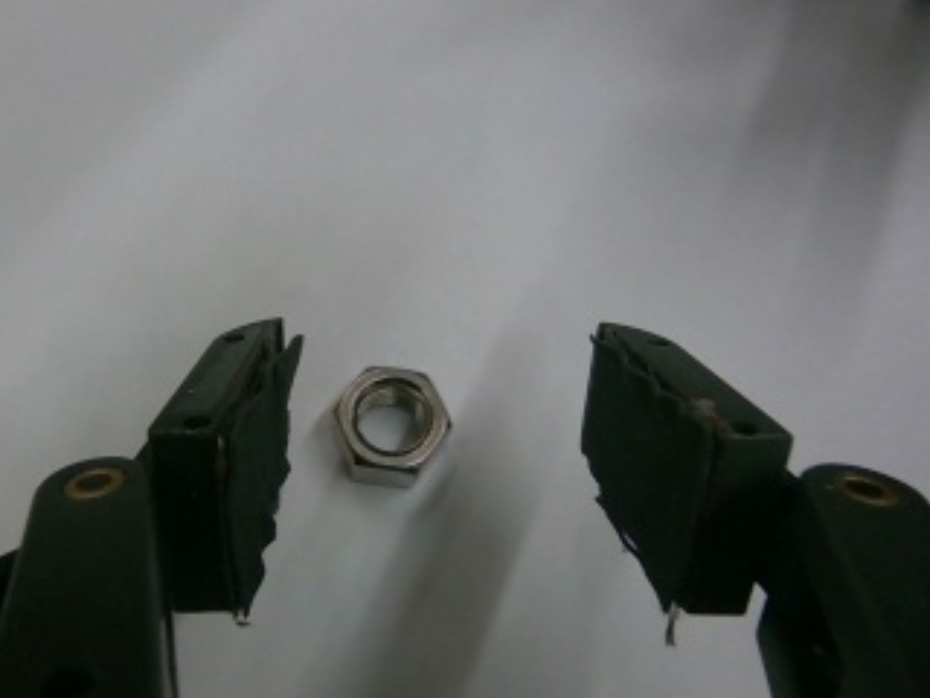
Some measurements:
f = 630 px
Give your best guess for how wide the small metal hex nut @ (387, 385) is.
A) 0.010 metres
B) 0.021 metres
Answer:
B
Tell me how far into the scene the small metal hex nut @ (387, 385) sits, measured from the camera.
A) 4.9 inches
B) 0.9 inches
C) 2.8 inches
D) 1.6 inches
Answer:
A
